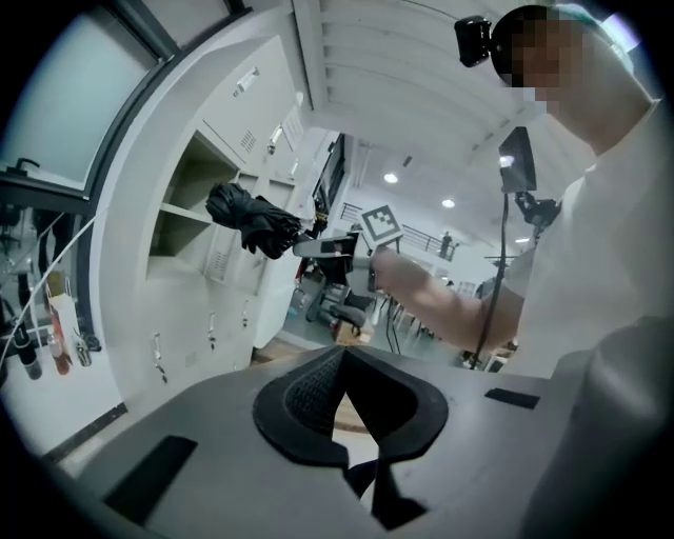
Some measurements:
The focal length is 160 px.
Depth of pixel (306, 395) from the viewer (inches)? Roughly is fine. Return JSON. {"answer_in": 3}
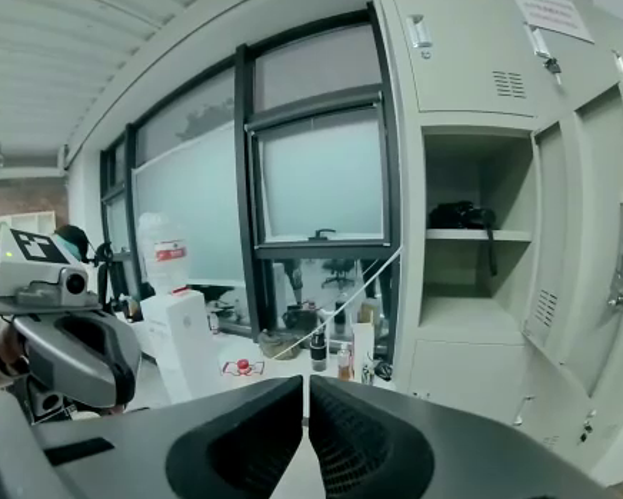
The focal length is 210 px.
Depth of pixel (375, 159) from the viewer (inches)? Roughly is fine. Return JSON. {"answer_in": 44}
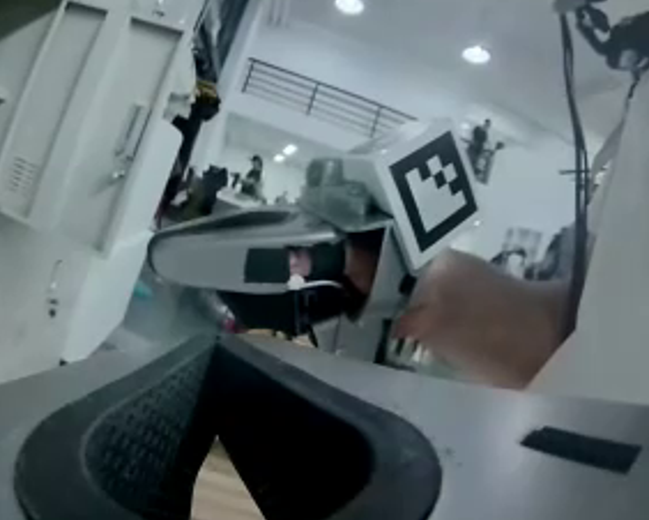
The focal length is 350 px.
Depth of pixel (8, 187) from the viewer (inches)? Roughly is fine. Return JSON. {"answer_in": 17}
